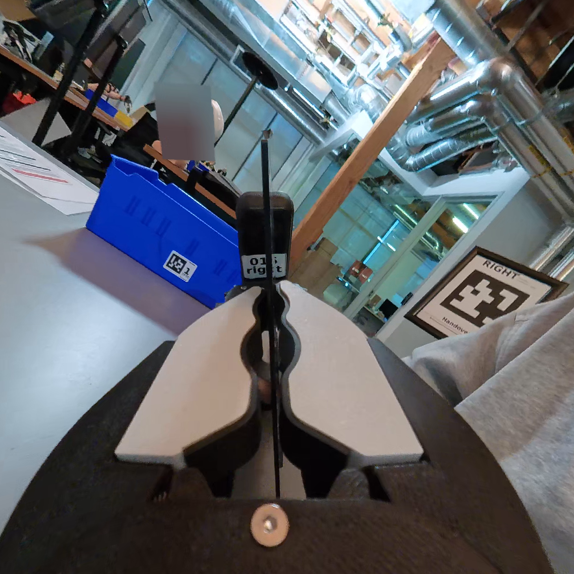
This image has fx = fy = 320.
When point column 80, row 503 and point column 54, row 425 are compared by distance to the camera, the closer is point column 80, row 503.
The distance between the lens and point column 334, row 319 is ten centimetres.
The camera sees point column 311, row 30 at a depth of four hundred twenty centimetres.
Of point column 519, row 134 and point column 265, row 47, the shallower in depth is point column 519, row 134.
